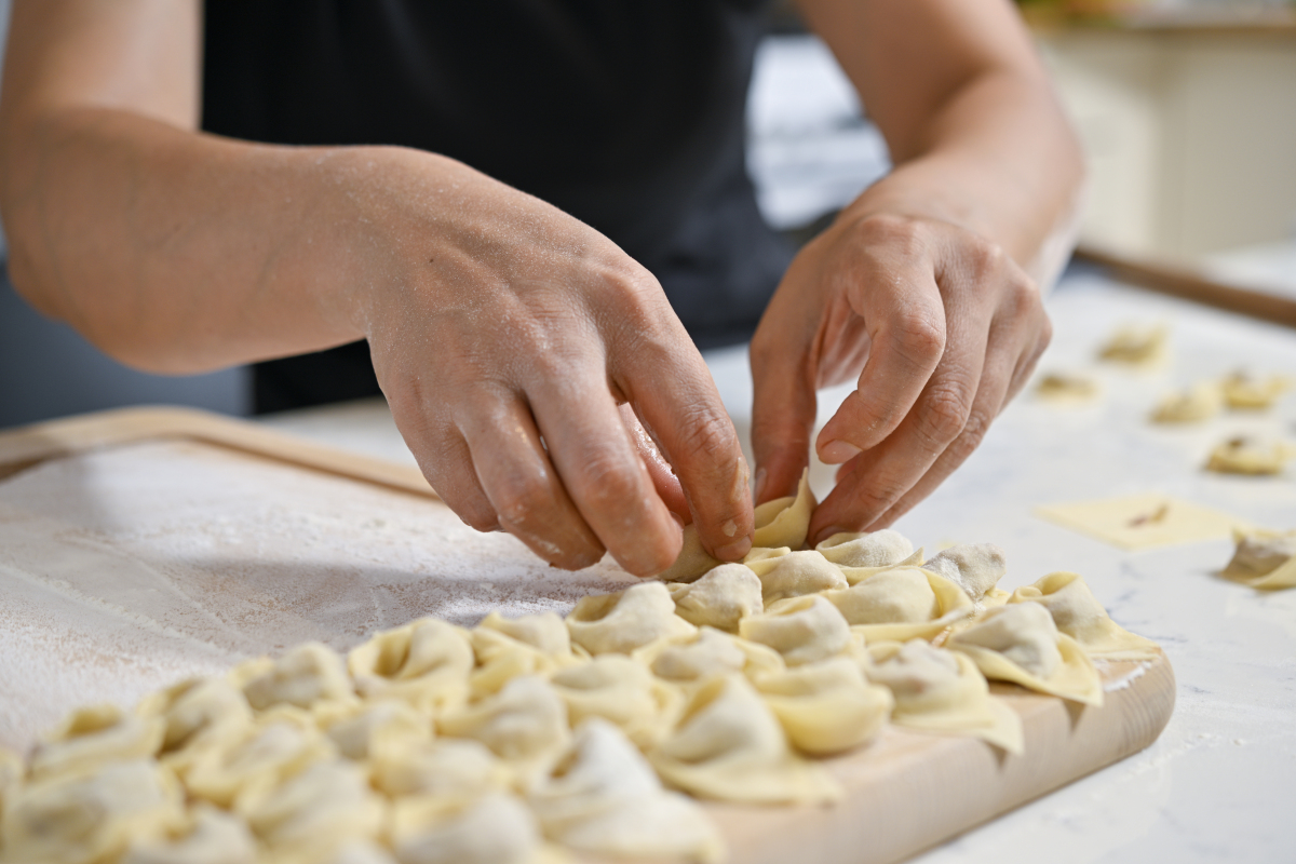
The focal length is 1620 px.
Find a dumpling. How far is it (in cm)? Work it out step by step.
Location: (738, 752)
Endpoints: (679, 726), (840, 797)
Apparent size = √((840 - 679)² + (797 - 726)²) = 176 px
Physical size ≈ 4.5 cm
Distance = focal length · physical size / apparent size = 1620 · 4.5 / 176 = 41.4 cm
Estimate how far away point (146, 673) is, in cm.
48.3
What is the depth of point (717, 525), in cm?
52.7
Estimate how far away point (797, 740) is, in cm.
42.8
